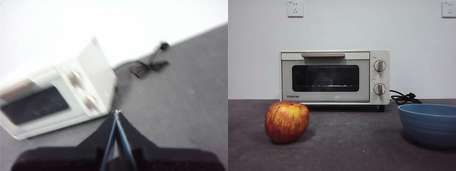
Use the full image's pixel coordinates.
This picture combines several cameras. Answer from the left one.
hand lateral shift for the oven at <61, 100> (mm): left by 151
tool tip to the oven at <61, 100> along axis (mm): 279
